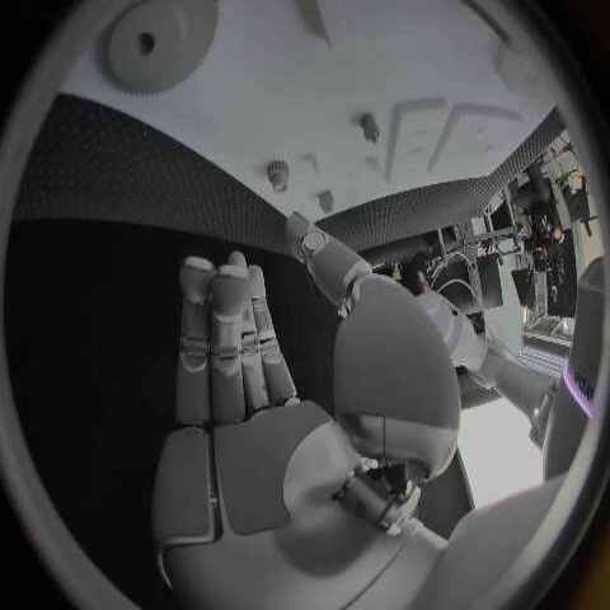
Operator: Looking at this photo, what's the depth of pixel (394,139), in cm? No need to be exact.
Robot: 12 centimeters.
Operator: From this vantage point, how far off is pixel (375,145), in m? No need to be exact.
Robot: 0.14 meters.
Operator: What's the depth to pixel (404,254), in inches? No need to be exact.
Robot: 50 inches.
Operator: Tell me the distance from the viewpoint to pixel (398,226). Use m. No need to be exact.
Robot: 0.44 meters.
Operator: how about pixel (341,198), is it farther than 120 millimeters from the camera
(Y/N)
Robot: Y.
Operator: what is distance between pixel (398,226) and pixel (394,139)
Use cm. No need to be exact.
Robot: 38 centimeters.
